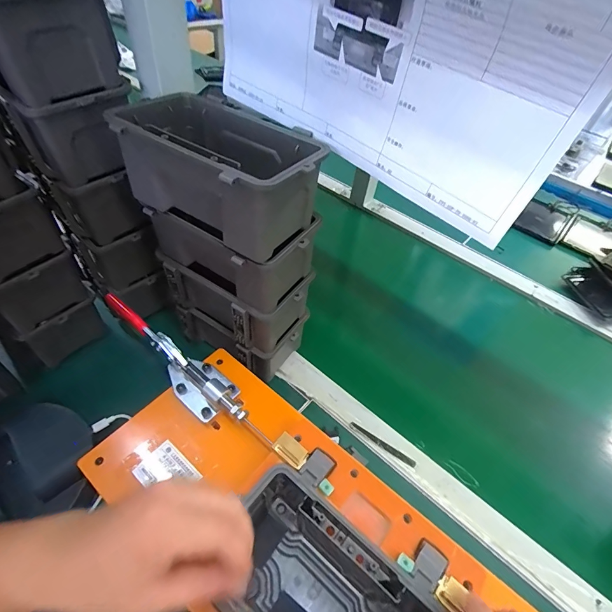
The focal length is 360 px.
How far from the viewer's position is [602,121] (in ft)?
3.734

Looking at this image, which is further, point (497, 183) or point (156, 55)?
point (156, 55)

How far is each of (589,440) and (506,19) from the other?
1.413m

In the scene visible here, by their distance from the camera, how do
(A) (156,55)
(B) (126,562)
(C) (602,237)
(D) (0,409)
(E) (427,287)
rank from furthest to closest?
(E) (427,287), (C) (602,237), (D) (0,409), (A) (156,55), (B) (126,562)

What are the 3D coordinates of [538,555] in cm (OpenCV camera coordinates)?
(25.1, 26.9, 38.6)

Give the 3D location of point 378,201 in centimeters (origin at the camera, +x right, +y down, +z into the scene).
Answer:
(16.7, -23.9, 81.7)

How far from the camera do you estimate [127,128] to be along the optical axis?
0.283 metres

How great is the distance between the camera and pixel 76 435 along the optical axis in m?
0.403

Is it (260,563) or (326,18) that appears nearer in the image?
(326,18)

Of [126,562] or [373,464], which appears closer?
[126,562]

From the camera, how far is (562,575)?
376mm

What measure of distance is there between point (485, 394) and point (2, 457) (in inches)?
57.88

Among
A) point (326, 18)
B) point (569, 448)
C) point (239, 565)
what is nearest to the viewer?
point (239, 565)

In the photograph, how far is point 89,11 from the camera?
0.953 feet

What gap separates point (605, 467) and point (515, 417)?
0.279m

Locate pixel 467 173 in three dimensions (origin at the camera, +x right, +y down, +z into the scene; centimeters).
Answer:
(11.1, -9.1, 24.6)

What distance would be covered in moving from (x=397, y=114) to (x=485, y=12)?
0.076 metres

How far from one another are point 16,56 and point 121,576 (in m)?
0.482

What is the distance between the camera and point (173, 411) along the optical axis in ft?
1.221

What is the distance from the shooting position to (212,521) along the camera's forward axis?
216 millimetres

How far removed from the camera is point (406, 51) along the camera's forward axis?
234 millimetres

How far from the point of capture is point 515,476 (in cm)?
128.1

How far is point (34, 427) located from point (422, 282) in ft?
5.339
